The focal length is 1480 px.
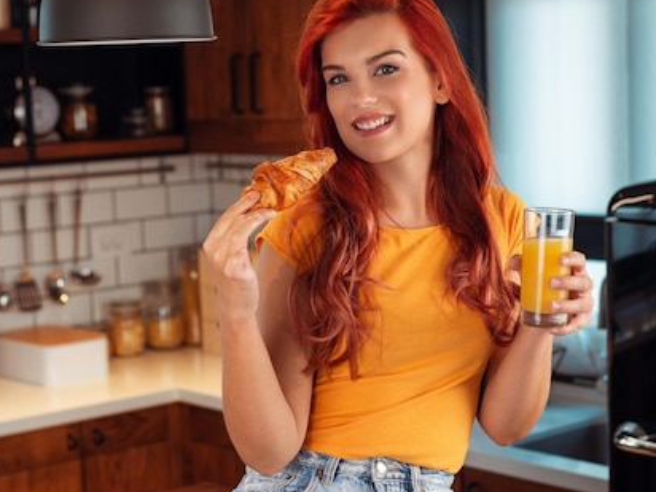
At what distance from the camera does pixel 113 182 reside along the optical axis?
16.3ft

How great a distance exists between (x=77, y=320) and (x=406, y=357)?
289 cm

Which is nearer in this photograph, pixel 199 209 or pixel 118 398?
pixel 118 398

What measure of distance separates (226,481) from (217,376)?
1.13 feet

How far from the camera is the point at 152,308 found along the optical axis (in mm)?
4943

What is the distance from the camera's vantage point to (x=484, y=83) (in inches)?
164

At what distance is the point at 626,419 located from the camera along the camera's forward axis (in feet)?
9.74

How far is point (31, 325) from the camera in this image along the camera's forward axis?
4.81 m

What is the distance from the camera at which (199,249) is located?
5.05 m

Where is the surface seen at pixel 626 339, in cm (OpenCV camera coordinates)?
(60, 19, 296)

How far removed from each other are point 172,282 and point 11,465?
1.21 metres

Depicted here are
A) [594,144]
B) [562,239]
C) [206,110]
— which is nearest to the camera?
[562,239]

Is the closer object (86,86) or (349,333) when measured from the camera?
(349,333)

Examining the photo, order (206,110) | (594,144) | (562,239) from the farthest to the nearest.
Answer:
1. (206,110)
2. (594,144)
3. (562,239)

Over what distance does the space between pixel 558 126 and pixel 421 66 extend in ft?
5.95

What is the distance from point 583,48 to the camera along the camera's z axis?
12.7 ft

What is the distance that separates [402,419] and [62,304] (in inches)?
113

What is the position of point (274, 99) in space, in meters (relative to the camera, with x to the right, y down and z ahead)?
(-0.16, -0.44, 4.47)

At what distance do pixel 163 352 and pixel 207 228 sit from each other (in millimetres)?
542

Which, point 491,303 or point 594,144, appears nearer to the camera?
point 491,303

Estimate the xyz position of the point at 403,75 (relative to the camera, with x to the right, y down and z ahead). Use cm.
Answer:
(11, -25, 221)

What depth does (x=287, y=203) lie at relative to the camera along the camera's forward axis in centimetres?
203

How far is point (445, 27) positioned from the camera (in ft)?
7.41
